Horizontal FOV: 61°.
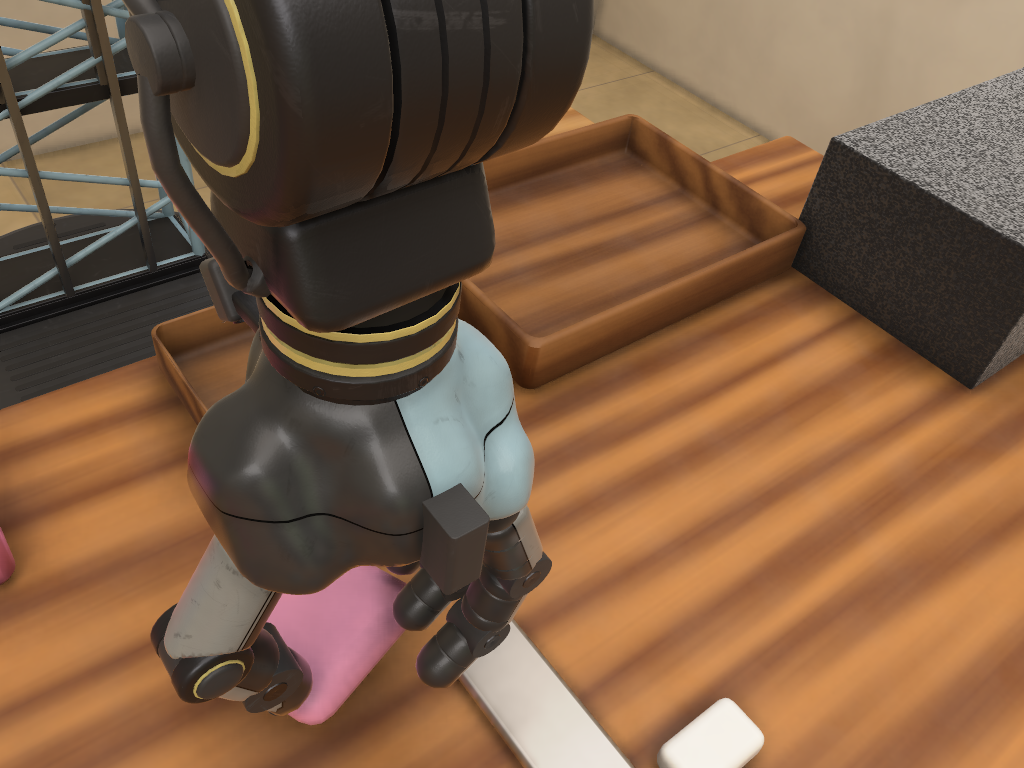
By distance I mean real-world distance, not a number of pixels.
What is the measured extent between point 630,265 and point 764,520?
0.846 ft

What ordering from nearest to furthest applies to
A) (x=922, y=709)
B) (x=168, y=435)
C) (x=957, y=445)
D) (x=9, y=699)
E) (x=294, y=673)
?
(x=294, y=673)
(x=9, y=699)
(x=922, y=709)
(x=168, y=435)
(x=957, y=445)

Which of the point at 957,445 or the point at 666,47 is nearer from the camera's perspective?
the point at 957,445

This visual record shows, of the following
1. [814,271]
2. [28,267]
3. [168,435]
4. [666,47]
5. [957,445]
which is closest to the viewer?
[168,435]

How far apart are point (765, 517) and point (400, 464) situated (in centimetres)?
36.1

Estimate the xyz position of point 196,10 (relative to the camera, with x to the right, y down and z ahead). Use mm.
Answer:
(-60, -71, 166)

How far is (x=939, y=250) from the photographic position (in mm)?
647

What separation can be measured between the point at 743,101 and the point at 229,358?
2.290m

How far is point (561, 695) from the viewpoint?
0.446 m

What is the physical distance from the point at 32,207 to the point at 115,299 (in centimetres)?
17.3

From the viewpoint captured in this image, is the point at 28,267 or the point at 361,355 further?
the point at 28,267

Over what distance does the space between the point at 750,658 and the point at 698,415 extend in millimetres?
186

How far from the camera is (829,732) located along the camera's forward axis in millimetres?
457

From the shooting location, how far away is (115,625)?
455 millimetres

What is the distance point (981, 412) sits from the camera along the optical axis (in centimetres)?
65.2

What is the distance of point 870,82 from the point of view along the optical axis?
222.4 cm

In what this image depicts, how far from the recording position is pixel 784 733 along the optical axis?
454 millimetres

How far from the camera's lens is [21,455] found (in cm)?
52.5

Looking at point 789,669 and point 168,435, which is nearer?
point 789,669

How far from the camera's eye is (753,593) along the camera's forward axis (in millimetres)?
514

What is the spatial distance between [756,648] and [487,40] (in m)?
0.403

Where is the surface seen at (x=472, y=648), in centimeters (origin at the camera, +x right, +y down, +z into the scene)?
(-1.7, 11.6, 38.3)

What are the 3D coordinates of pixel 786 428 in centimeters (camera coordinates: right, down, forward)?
(19.4, 3.1, 61.6)
